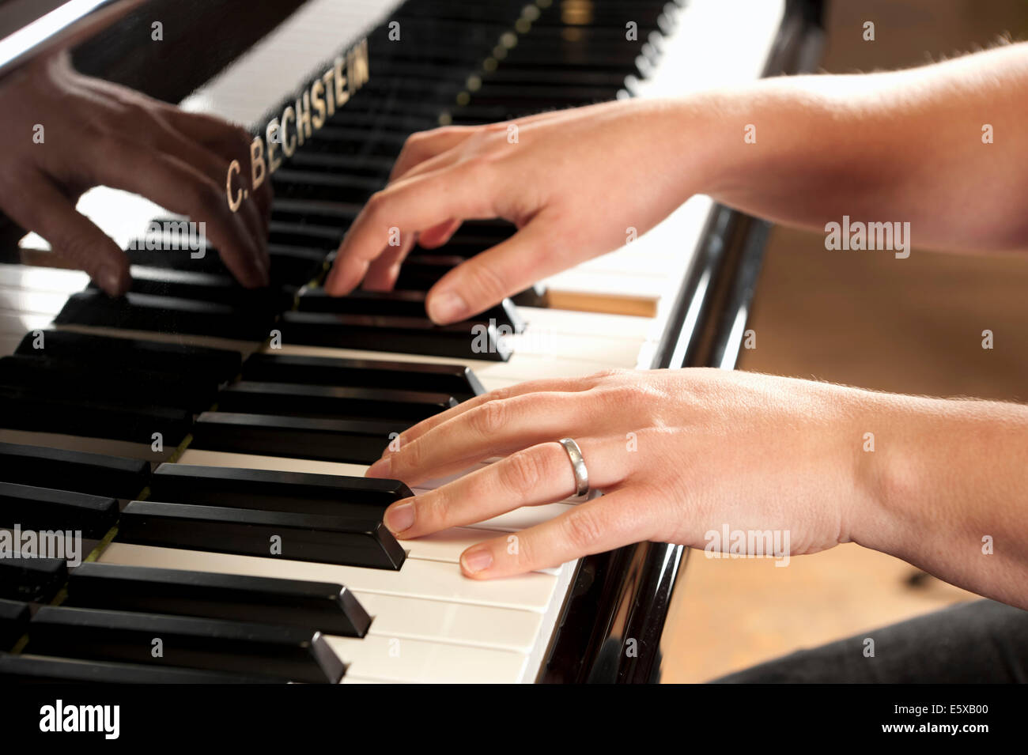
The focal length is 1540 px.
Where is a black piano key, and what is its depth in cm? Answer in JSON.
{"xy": [183, 643], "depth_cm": 44.4}
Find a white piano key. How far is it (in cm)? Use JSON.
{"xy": [355, 579], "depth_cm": 47.5}
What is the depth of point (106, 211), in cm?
48.4
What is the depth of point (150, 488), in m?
0.504
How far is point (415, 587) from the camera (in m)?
0.474
